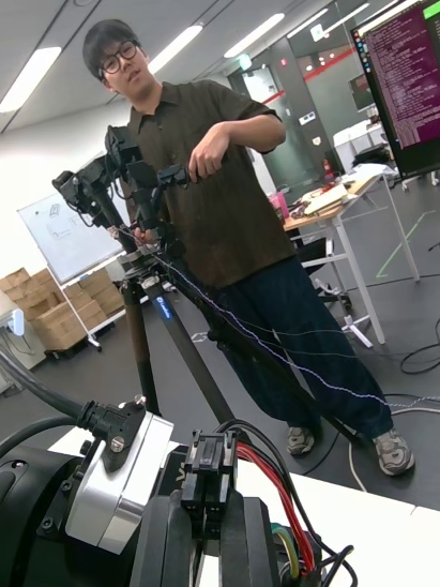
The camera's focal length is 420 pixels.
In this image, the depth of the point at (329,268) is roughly 314 cm.
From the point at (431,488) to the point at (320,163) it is 504 cm.
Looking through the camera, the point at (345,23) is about 519 cm away.
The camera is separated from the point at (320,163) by 570 cm.
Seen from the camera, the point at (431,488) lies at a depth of 130 cm.
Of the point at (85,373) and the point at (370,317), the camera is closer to the point at (370,317).
